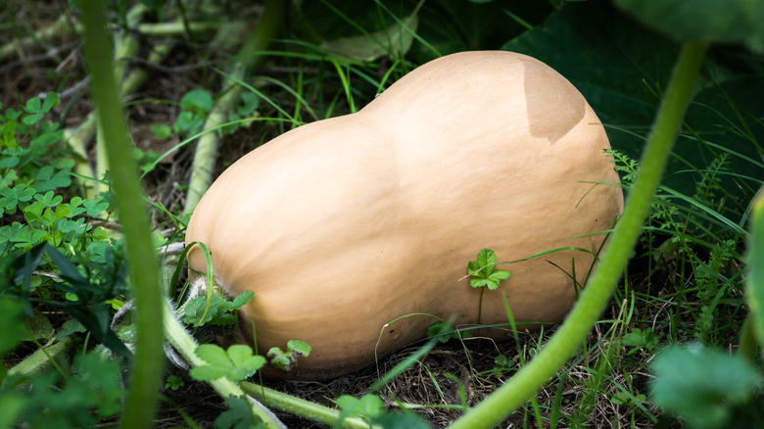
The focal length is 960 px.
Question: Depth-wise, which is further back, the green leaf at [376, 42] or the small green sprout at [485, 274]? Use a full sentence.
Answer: Of the pair the green leaf at [376, 42] and the small green sprout at [485, 274], the one farther out is the green leaf.

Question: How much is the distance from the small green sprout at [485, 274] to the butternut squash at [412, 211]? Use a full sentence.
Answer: Going straight from the small green sprout at [485, 274] to the butternut squash at [412, 211] covers 5.3 centimeters.

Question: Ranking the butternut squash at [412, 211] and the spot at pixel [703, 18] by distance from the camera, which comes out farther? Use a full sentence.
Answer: Of the butternut squash at [412, 211] and the spot at pixel [703, 18], the one sitting further away is the butternut squash at [412, 211].

